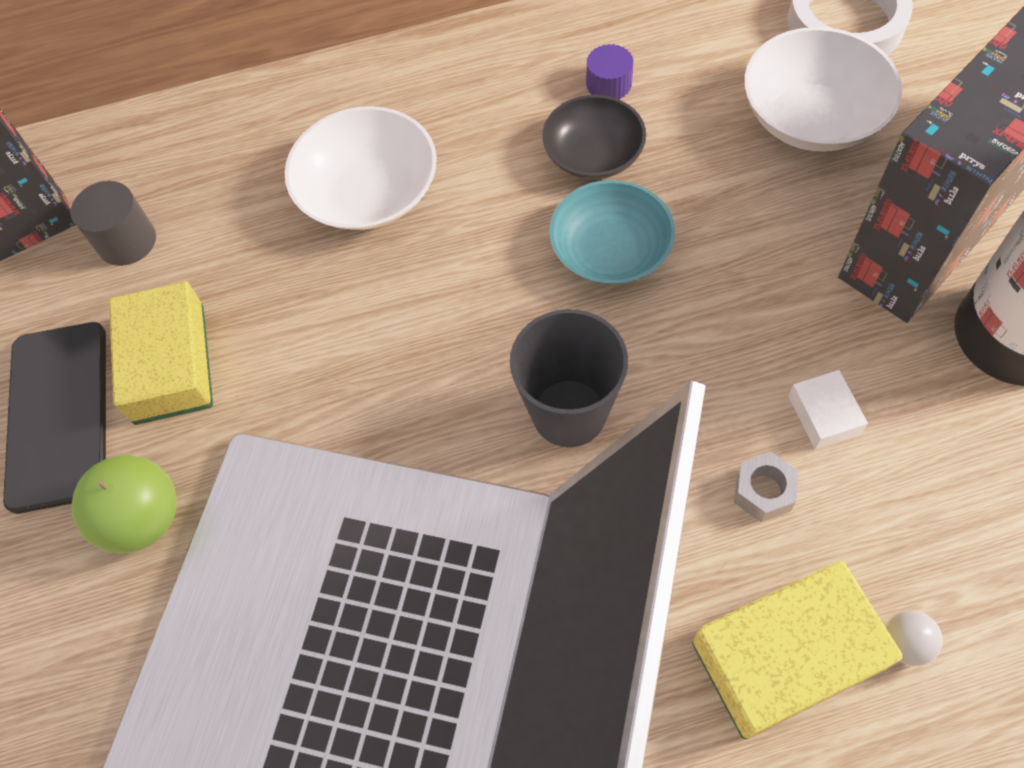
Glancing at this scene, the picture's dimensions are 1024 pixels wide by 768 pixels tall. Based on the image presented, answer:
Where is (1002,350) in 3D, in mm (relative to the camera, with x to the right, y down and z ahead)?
(341, -23, 678)

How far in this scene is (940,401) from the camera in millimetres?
700

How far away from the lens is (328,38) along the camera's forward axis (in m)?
1.200

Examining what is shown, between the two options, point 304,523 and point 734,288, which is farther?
point 734,288

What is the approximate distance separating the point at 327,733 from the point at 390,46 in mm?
595

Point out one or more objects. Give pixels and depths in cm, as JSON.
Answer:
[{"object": "ball", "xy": [915, 637], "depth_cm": 59.5}, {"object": "nut", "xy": [774, 472], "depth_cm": 67.0}]

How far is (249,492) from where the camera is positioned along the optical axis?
0.686 m

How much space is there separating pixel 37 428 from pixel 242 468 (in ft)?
0.540

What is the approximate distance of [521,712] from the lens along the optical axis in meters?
0.563

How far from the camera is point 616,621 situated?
465mm

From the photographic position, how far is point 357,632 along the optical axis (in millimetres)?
637

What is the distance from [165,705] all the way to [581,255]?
43.8cm

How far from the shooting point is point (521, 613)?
0.636 m

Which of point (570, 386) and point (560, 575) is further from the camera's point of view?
point (570, 386)

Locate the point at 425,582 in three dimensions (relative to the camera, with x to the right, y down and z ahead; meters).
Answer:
(-0.058, 0.132, 0.648)

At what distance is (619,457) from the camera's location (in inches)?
21.54

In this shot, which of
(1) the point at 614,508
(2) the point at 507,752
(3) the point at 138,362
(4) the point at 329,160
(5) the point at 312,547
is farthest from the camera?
(4) the point at 329,160
